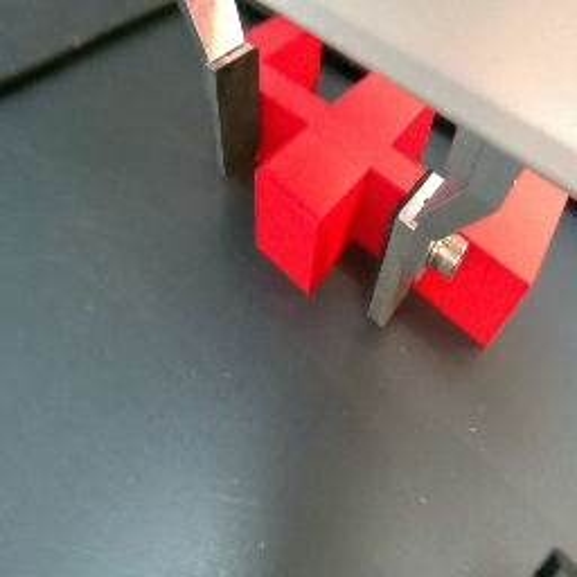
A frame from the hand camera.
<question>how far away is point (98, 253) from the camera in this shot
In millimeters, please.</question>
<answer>about 149 millimeters</answer>
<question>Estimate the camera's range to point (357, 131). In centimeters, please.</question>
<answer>about 14.7 centimeters</answer>
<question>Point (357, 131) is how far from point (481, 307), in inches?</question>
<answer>about 2.8 inches</answer>
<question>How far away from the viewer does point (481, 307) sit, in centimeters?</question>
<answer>about 13.0 centimeters</answer>
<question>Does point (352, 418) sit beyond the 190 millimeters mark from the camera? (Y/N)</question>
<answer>N</answer>
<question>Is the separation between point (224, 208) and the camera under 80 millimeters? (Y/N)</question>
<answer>N</answer>
